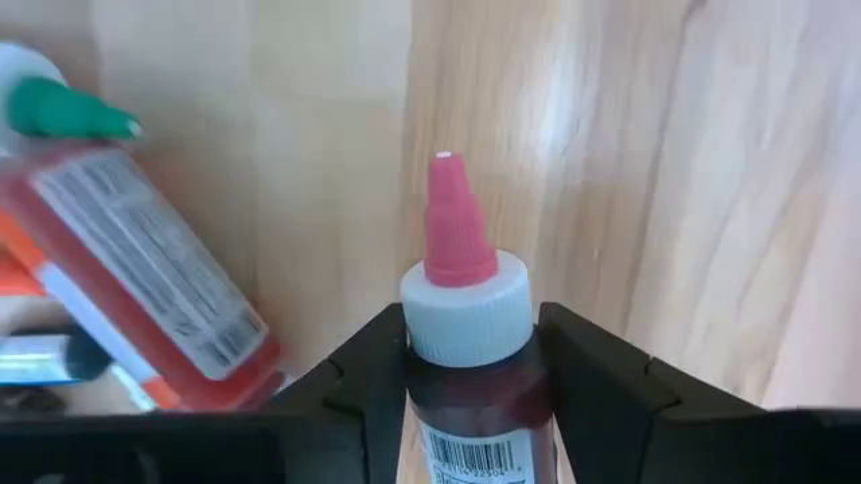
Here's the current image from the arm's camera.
Q: I'm curious how long the pink nozzle is.
A: 0.025 meters
Q: Quick check: width of the pink nozzle?
A: 0.011 meters
